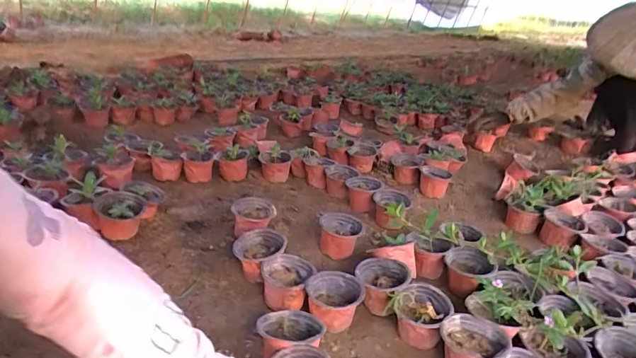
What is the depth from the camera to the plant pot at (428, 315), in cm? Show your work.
Edges: (424, 282), (424, 349)
Actual span across the view ≈ 11.5 cm
Apparent span = 349 − 282 = 67 px
Focal length ≈ 420 px
Distance = focal length × actual span ÷ apparent span = 420 × 11.5 ÷ 67 = 72.1 cm
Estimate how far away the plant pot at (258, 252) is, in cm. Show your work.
Edges: (281, 234), (246, 279)
Actual span across the view ≈ 11.3 cm
Apparent span = √((281 − 246)² + (279 − 234)²) = 57 px
Distance = focal length × actual span ÷ apparent span = 420 × 11.3 ÷ 57 = 83.3 cm
